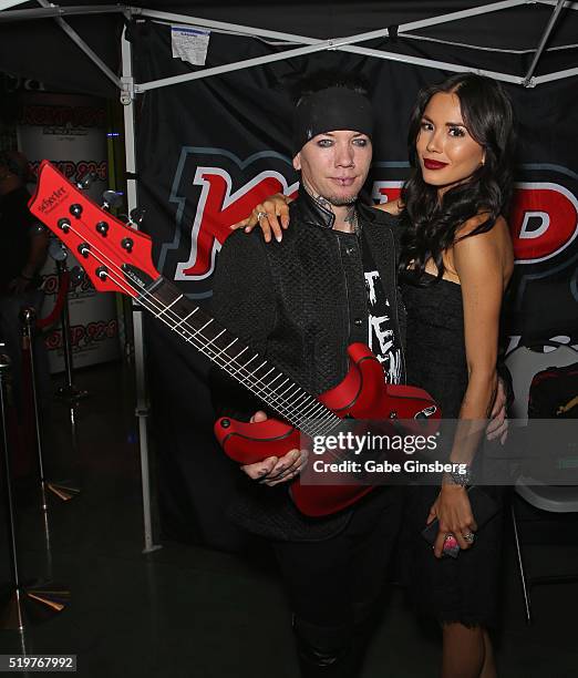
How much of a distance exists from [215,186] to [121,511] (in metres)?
2.08

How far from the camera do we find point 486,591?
223cm

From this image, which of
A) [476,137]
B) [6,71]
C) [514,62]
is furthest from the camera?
[514,62]

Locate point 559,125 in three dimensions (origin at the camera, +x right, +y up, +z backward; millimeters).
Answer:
(1289, 1015, -3529)

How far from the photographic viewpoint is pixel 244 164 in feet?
11.7

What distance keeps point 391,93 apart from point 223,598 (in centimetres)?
252

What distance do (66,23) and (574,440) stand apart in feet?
9.62

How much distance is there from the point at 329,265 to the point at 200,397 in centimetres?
183

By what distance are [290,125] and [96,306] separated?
4857 millimetres

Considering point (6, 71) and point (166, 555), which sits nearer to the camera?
point (6, 71)

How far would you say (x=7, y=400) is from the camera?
4.46 meters

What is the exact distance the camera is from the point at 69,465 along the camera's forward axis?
517cm

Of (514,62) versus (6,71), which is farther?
(514,62)

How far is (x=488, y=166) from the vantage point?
84.0 inches

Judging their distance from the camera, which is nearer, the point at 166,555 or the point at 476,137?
the point at 476,137

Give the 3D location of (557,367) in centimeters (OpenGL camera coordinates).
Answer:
(134, -14, -371)

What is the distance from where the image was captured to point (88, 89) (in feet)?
10.5

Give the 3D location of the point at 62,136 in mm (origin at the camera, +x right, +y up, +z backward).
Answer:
(-2241, 2000, -7336)

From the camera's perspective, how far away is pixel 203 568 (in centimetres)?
379

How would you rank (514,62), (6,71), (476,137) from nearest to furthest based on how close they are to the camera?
(476,137), (6,71), (514,62)

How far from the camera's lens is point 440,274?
83.5 inches

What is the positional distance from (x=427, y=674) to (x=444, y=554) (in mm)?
1009

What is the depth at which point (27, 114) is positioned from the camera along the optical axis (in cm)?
696
